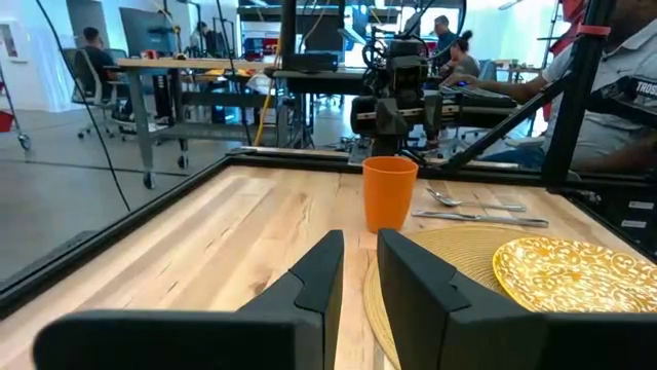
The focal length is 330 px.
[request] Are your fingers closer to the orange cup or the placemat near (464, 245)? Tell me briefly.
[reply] The closer one is the orange cup.
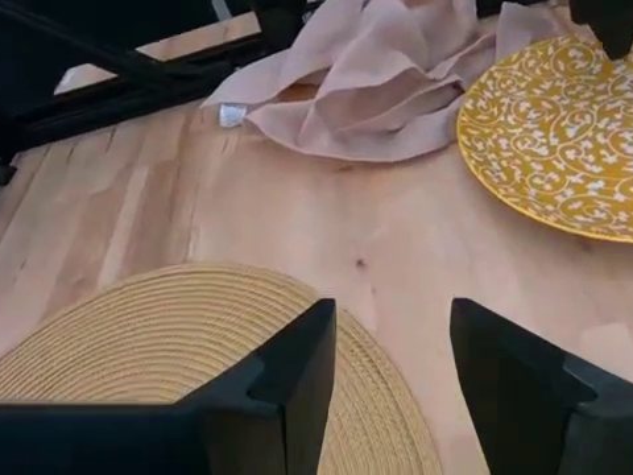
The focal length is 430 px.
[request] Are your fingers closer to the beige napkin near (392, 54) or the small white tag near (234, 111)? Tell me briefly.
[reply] The closer one is the beige napkin.
